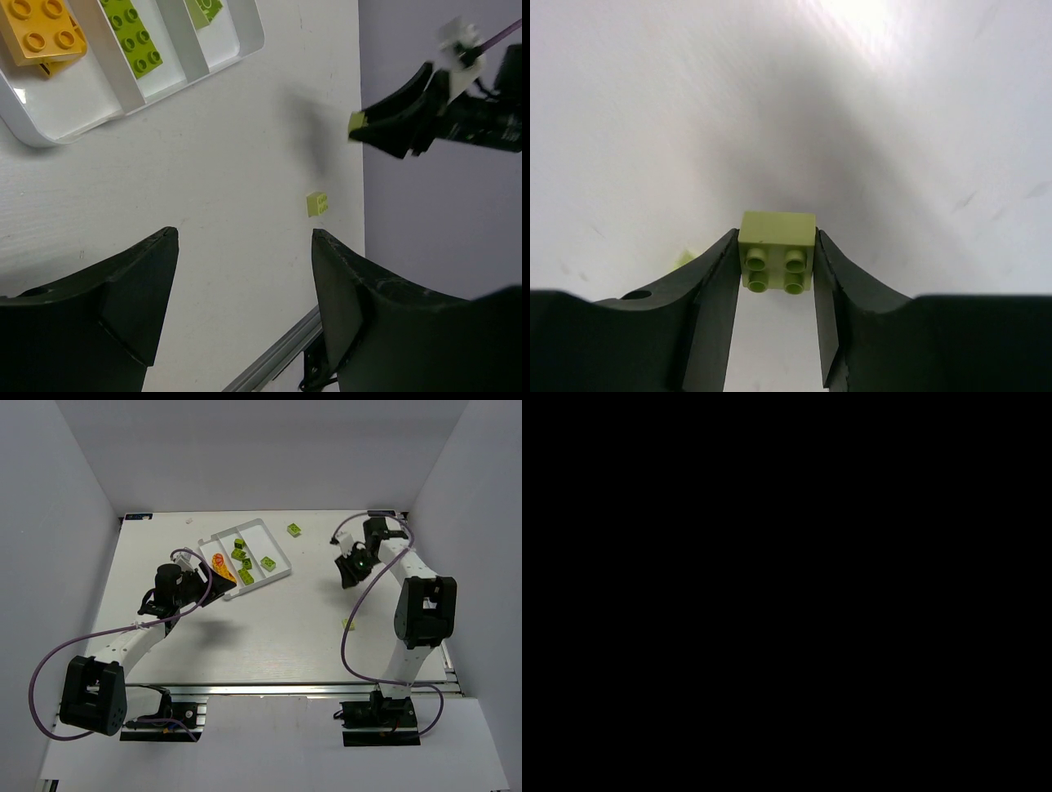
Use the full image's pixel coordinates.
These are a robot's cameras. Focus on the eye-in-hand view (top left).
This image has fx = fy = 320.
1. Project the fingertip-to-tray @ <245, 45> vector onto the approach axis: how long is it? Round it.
11 in
